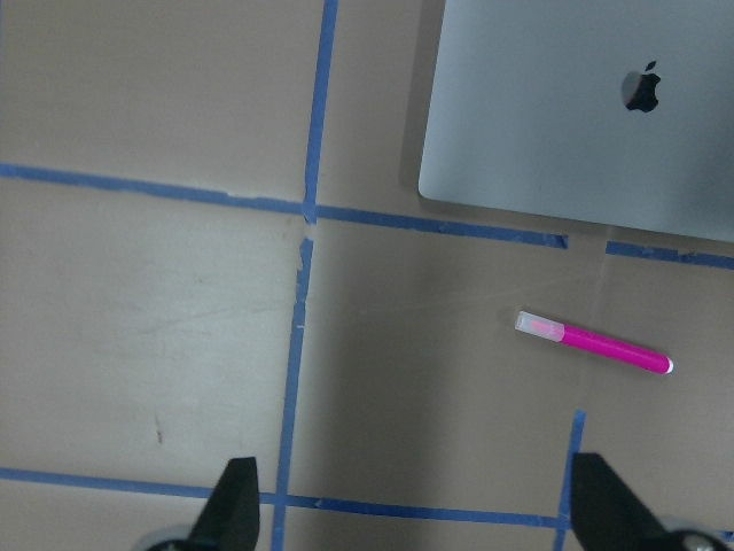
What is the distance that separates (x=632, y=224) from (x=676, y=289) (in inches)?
2.80

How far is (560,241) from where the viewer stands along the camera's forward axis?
425 millimetres

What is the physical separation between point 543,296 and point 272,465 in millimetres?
264

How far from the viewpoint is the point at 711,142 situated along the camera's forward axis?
409mm

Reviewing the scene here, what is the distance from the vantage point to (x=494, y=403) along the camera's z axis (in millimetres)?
444

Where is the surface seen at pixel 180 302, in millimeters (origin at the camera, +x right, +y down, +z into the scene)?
(-150, 20, 422)

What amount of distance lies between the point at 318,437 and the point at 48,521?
238 millimetres

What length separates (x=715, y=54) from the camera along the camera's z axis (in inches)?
15.65

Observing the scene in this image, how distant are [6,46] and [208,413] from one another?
315 mm

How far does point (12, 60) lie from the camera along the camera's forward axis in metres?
0.389

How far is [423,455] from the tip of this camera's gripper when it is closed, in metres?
0.305

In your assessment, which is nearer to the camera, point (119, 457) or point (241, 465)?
point (241, 465)

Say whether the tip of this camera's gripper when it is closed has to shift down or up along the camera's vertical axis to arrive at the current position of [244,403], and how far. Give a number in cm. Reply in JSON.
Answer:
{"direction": "down", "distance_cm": 4.6}

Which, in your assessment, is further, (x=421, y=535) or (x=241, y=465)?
(x=421, y=535)

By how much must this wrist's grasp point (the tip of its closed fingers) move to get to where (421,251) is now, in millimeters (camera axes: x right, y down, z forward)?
(28, -78, 262)

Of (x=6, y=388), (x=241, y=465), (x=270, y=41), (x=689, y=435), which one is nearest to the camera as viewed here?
(x=241, y=465)

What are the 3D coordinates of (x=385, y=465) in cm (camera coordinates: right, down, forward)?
(1.3, 15.8, 44.9)

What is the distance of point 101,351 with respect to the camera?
16.73 inches

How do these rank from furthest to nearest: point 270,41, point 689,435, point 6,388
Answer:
point 689,435 → point 6,388 → point 270,41

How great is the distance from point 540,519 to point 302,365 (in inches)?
9.75

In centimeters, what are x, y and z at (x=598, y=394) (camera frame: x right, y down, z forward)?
(19.1, 9.8, 44.7)

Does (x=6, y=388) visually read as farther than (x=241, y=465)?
Yes

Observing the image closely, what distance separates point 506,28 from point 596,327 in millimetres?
245

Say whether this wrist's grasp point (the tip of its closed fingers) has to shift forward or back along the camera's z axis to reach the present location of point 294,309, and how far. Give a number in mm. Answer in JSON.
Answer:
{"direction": "forward", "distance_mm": 266}

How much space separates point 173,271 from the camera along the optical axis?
418 millimetres

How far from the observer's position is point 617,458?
456 mm

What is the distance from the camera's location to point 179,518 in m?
0.449
